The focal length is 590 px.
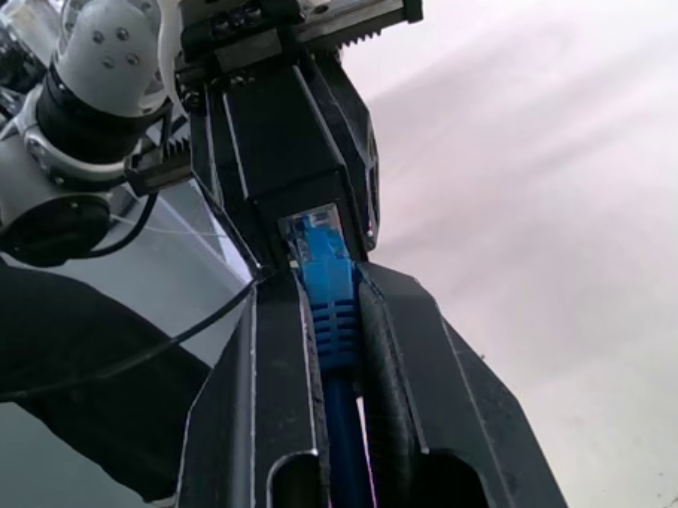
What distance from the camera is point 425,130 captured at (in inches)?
15.33

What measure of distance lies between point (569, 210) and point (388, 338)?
231mm

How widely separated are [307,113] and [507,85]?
27.4cm

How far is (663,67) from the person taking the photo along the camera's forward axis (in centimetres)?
30.8

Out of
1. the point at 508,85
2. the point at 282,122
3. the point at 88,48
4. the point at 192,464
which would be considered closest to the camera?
the point at 192,464

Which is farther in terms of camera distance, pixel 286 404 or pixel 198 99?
pixel 198 99

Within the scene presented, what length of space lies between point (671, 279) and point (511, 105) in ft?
0.530

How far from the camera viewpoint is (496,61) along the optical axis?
0.397 m

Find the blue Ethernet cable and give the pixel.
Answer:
(331, 310)

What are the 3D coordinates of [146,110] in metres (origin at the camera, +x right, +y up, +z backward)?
(-0.095, 0.071, -0.282)

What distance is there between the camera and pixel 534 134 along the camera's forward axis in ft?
1.082

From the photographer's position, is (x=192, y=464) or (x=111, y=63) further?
(x=111, y=63)

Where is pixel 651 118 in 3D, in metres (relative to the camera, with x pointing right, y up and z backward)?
(0.146, 0.064, -0.291)

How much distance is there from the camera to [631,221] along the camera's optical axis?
25.8cm

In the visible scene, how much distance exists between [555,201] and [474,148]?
75mm

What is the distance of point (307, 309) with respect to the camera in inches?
3.11

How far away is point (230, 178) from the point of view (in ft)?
0.425

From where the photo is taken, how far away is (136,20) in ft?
0.802
